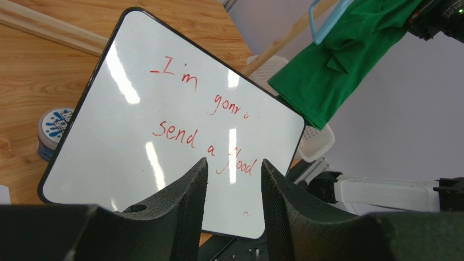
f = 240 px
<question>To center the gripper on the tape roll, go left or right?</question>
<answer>Left.</answer>
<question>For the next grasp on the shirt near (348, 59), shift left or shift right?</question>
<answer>Right.</answer>
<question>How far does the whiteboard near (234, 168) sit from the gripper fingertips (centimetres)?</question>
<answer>About 31.1 centimetres.</answer>
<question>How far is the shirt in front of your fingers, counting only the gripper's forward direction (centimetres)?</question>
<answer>About 33.6 centimetres.</answer>
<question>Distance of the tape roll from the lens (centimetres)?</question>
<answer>About 31.8 centimetres.</answer>
